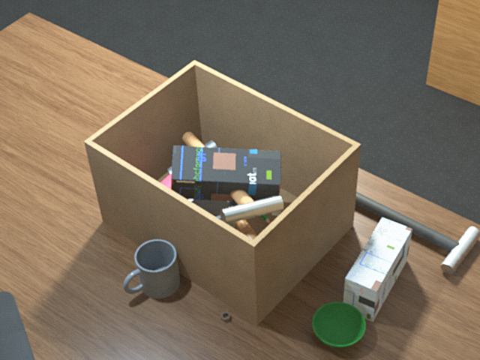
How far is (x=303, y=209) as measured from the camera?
1421 mm

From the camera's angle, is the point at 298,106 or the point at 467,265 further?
the point at 298,106

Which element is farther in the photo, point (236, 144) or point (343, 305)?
point (236, 144)

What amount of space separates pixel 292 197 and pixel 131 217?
0.34 meters

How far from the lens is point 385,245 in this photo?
1.49m

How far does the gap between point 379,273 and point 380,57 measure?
218.3 centimetres

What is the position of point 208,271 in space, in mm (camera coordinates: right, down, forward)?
(-56, 164, 1494)

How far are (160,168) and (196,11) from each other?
216.8 cm

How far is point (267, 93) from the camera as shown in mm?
3360

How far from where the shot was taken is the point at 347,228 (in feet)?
5.34

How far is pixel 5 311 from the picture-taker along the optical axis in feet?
4.99

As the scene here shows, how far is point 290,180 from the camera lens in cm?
168.2

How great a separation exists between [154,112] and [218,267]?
1.175 ft

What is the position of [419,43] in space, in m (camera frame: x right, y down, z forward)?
(0.763, -0.581, 3.552)

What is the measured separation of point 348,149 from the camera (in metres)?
1.48

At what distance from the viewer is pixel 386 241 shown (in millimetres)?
1497

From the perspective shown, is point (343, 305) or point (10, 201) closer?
point (343, 305)
